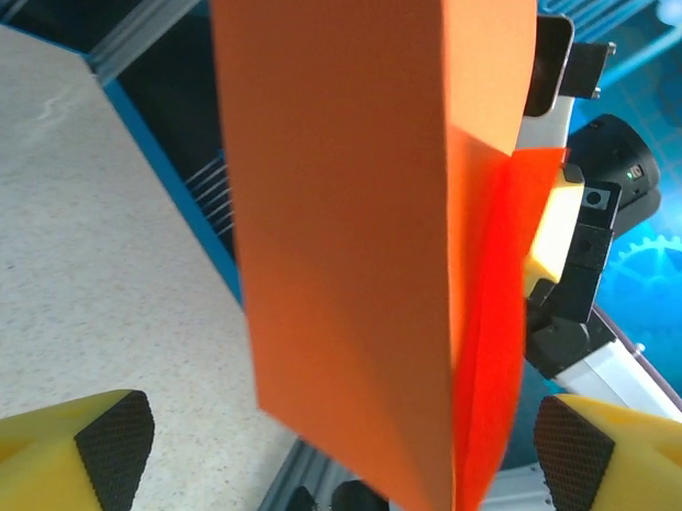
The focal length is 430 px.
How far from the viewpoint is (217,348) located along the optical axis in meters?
0.591

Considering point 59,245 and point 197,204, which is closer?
point 59,245

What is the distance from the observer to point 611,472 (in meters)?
0.068

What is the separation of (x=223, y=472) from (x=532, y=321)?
38.3 centimetres

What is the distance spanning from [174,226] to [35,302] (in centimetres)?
28.3

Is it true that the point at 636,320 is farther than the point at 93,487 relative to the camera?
Yes

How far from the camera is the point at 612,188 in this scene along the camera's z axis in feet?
0.647

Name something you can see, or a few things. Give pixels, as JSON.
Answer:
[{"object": "orange paper", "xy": [349, 235]}]

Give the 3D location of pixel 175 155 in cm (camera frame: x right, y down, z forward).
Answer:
(-30.5, -18.4, 78.0)

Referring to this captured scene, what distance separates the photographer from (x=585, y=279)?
7.50 inches

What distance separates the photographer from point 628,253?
0.635 m

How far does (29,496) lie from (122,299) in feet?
1.569

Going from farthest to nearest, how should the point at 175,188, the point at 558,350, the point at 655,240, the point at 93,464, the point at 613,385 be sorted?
the point at 175,188 > the point at 655,240 > the point at 613,385 > the point at 558,350 > the point at 93,464

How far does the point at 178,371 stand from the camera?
1.654 feet

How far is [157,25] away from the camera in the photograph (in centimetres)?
72.8

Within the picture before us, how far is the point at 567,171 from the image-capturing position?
155 millimetres

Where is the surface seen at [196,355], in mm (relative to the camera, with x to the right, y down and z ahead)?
(-186, 129, 545)

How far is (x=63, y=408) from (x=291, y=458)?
22.73 inches
